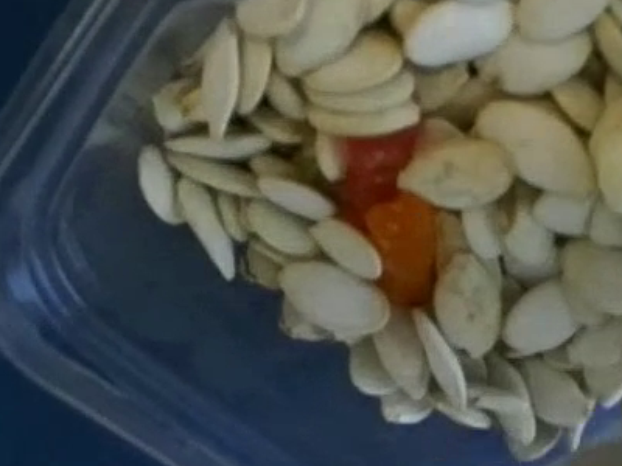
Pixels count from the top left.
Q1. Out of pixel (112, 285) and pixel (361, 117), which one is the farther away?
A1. Pixel (112, 285).

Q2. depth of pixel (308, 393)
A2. 0.278 m.

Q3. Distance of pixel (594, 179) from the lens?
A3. 0.194 m.

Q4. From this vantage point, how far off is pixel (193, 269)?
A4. 0.242 m.

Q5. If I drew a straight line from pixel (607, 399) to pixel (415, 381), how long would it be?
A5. 0.038 m.

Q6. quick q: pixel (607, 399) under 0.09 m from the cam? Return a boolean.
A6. False

